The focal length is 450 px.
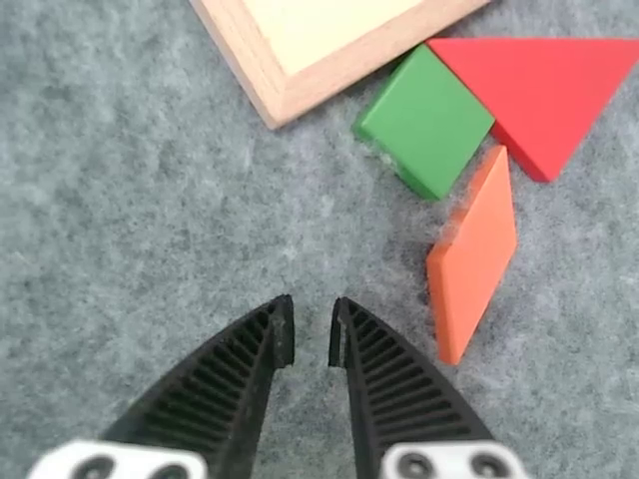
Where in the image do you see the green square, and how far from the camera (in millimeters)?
[428,120], 133 millimeters

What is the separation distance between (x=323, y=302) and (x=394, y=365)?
0.039 m

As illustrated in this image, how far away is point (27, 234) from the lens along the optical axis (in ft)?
0.348

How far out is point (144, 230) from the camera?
11.5 centimetres

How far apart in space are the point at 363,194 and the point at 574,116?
0.272ft

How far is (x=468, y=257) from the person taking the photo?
140 millimetres

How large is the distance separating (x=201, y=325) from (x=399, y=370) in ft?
0.183

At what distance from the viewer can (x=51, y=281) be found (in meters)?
0.108

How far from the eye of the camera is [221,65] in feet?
0.394

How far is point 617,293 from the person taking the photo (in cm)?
17.3

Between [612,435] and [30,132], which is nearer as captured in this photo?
[30,132]

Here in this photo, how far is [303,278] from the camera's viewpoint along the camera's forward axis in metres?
0.131

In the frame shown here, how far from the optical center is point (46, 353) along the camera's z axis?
0.109 m

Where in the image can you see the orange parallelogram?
(471, 250)

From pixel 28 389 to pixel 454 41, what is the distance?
0.149 metres

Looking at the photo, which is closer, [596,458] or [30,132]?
[30,132]

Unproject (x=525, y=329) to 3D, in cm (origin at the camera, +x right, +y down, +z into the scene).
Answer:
(6.9, 3.2, 15.9)

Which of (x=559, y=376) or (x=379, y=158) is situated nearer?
(x=379, y=158)

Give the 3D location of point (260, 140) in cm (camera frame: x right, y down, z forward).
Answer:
(-1.9, -2.7, 12.4)
